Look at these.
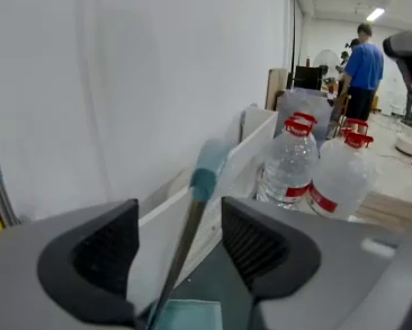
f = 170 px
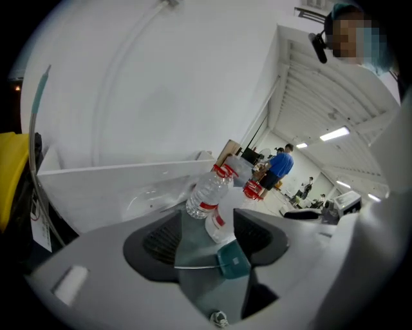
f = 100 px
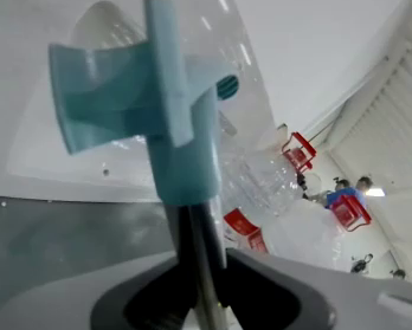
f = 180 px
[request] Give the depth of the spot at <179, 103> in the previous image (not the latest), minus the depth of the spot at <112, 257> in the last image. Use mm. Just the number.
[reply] 130
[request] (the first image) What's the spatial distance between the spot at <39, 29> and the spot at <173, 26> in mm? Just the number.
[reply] 356
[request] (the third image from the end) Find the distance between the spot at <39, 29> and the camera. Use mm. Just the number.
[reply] 147
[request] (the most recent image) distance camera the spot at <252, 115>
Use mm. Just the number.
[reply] 466
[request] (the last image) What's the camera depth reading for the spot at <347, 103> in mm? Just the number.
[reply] 2755
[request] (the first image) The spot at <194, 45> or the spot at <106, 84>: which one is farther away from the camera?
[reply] spot at <194, 45>
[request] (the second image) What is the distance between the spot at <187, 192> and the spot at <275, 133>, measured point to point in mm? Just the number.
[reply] 6408
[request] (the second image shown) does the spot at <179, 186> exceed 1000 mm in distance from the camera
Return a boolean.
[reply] False
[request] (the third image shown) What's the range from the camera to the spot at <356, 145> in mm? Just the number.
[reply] 3883
